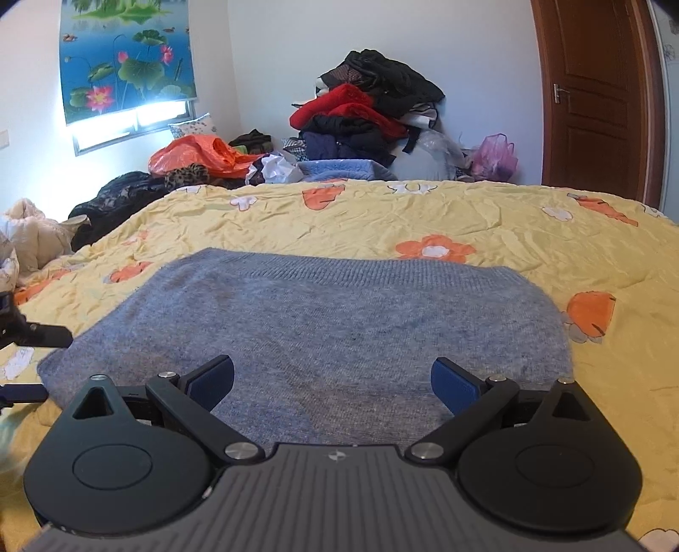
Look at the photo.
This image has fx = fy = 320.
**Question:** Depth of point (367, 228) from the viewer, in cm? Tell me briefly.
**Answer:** The camera is separated from point (367, 228) by 44.7 cm.

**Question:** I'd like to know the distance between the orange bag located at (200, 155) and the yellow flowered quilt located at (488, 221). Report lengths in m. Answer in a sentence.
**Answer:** A string stretched from the orange bag located at (200, 155) to the yellow flowered quilt located at (488, 221) would measure 0.961 m.

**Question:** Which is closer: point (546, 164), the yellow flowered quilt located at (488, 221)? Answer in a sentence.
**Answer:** Of point (546, 164) and the yellow flowered quilt located at (488, 221), the one in front from the camera's view is the yellow flowered quilt located at (488, 221).

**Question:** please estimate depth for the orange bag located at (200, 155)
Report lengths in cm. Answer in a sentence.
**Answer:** Measured from the camera, the orange bag located at (200, 155) is 97.4 cm away.

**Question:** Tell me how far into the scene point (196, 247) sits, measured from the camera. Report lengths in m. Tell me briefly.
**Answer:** The camera sees point (196, 247) at a depth of 0.450 m.

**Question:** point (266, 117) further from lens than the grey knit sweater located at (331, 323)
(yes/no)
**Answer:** Yes

